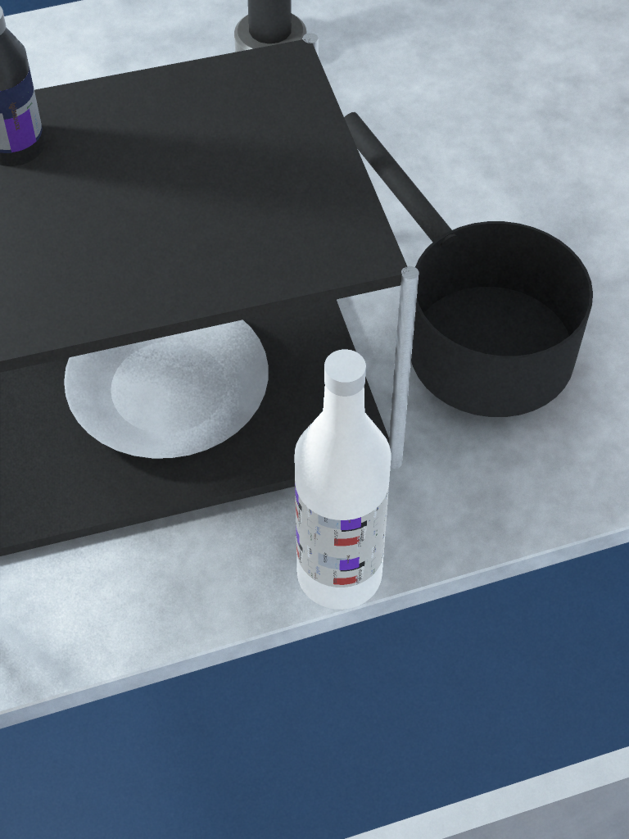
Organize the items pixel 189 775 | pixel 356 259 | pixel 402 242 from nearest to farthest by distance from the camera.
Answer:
pixel 356 259
pixel 402 242
pixel 189 775

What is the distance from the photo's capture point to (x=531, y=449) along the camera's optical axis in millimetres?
1348

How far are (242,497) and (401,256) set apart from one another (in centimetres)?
30.5

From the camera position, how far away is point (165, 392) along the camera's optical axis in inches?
53.80

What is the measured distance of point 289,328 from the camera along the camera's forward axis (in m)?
1.417

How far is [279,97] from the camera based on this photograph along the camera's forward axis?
123.7cm

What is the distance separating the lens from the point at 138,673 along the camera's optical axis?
121.7 cm

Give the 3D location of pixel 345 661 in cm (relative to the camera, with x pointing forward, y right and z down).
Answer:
(202.4, 4.4, 34.4)

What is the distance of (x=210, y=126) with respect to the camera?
1216mm

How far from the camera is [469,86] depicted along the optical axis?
1.641 metres

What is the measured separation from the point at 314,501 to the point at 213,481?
0.214 meters

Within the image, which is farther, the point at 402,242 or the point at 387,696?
the point at 387,696

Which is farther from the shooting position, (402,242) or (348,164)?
(402,242)

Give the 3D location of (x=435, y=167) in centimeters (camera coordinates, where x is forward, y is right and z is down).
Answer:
(156.5, 13.3, -27.7)

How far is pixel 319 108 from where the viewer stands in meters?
1.229

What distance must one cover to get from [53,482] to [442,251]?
435mm

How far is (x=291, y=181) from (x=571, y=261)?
1.088 feet
